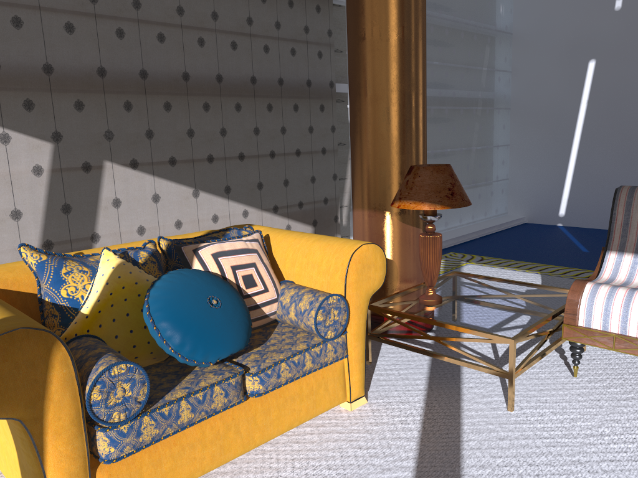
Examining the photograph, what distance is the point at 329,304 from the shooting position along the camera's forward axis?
2472 mm

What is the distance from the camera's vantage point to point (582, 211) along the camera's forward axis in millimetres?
7364

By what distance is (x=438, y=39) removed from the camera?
20.8ft

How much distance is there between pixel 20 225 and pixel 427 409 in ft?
9.01

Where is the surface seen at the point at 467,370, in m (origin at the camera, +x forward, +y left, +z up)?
(3.12, -0.77, -0.71)

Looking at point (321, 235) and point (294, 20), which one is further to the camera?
point (294, 20)

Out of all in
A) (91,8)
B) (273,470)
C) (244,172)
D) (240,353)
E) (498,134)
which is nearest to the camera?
(273,470)

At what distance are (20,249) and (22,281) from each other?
186mm

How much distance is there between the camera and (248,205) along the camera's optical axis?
15.8ft

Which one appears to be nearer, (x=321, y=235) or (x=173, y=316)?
(x=173, y=316)

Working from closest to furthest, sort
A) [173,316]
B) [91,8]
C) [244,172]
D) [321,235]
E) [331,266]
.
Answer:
[173,316] < [331,266] < [321,235] < [91,8] < [244,172]

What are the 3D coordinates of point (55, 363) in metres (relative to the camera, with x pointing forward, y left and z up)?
(1.68, 0.83, -0.36)

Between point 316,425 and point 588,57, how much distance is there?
639 cm

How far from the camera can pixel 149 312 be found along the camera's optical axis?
2096 millimetres

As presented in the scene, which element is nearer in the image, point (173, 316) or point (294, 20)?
point (173, 316)

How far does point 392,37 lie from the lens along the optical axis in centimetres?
328

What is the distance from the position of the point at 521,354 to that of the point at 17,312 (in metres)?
2.67

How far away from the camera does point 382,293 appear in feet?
11.8

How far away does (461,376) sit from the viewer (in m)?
3.04

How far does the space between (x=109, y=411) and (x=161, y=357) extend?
52cm

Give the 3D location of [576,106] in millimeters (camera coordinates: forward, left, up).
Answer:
(7187, -3195, 1806)

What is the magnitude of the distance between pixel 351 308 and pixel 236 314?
0.60 metres

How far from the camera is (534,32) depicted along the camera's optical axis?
7.40 metres
